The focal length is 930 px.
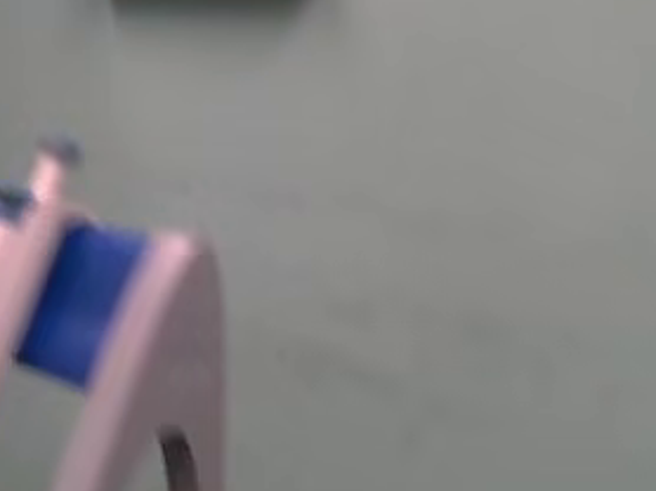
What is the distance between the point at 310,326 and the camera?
0.805 m

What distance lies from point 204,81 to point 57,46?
0.206m

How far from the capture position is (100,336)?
0.389 meters

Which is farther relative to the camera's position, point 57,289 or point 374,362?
point 374,362

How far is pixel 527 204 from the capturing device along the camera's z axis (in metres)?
0.714

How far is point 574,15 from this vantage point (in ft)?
2.304

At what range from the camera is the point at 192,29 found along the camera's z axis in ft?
2.917

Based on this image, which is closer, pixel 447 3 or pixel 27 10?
pixel 447 3

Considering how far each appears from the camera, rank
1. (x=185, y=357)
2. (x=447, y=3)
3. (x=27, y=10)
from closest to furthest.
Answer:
(x=185, y=357)
(x=447, y=3)
(x=27, y=10)

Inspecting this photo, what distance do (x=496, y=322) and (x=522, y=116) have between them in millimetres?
160

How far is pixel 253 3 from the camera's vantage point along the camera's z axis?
33.64 inches

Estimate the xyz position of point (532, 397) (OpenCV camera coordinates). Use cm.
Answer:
(15.4, 11.5, 70.3)

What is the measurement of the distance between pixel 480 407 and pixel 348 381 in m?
0.118

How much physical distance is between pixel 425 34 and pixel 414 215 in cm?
15.0

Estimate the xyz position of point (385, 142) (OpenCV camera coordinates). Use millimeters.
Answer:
(48, -86, 778)

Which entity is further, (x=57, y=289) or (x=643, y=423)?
(x=643, y=423)

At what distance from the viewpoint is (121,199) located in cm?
92.4

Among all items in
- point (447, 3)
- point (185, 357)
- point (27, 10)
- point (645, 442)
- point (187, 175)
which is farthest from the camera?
point (27, 10)

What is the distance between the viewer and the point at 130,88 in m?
0.926

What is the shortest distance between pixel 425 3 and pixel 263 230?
24.2 cm

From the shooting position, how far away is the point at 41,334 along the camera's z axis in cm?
40.2

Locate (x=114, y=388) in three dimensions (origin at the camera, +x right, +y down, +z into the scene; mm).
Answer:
(-83, 55, 361)

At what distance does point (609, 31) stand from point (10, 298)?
489 mm
